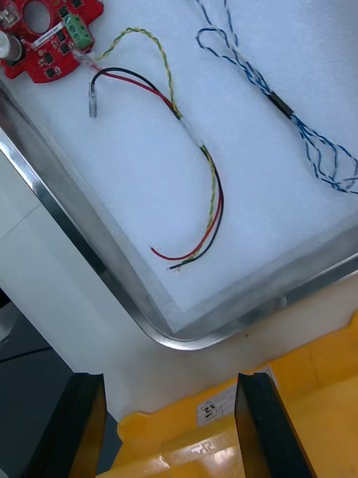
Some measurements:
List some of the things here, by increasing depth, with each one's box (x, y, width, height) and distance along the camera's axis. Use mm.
blue white twisted cable: [195, 0, 163, 194]; 195 mm
yellow plastic bin: [101, 314, 257, 164]; 198 mm
red circuit board: [0, 0, 104, 84]; 204 mm
metal tray: [0, 83, 358, 267]; 212 mm
red black yellow wire: [90, 67, 134, 203]; 218 mm

